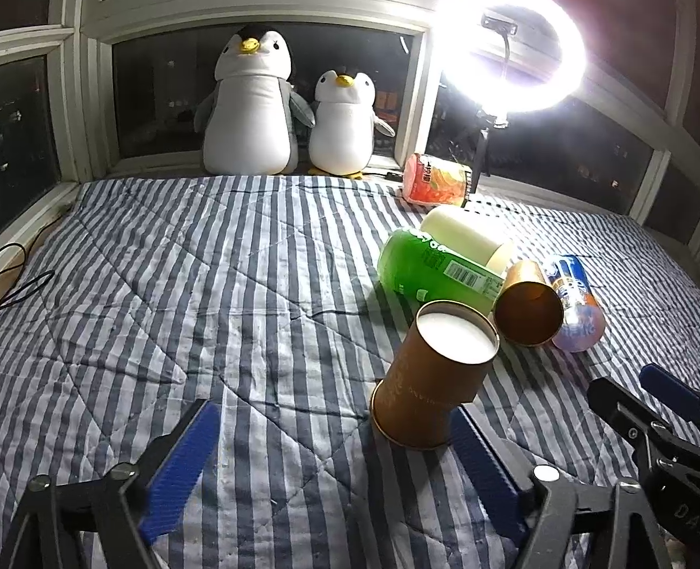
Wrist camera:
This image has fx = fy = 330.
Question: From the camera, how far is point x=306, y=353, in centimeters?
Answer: About 26.4 centimeters from the camera.

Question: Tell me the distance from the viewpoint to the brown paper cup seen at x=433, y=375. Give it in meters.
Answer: Roughly 0.174 meters.

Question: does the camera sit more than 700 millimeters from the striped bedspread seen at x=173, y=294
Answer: no

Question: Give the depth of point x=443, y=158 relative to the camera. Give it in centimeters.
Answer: The camera is 65.5 centimeters from point x=443, y=158.

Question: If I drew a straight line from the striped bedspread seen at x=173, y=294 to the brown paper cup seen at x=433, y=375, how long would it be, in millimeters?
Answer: Best guess: 255 millimeters.

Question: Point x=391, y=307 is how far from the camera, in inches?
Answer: Roughly 12.7 inches.

